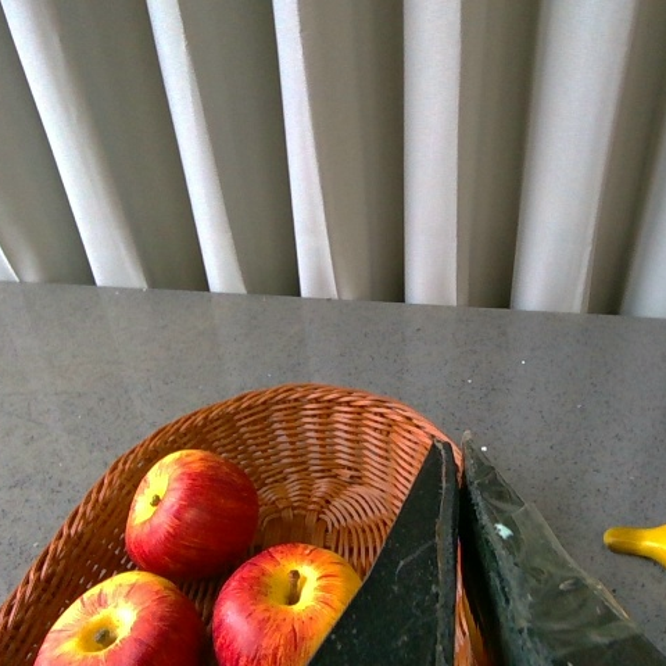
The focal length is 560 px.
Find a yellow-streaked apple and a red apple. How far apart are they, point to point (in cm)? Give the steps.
Yellow-streaked apple: at (132, 620), depth ≈ 24.9 cm
Red apple: at (190, 527), depth ≈ 29.2 cm
Difference across the image ≈ 3.0 cm
Depth difference = 29.2 − 24.9 = 4.3 cm
Distance = √(difference across the image² + depth difference²) = √(3.0² + 4.3²) = 5.2 cm
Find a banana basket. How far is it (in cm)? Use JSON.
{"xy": [333, 457], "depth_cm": 40.8}
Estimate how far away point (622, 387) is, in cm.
52.9
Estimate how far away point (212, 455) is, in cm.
32.6
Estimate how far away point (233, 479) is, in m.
0.32
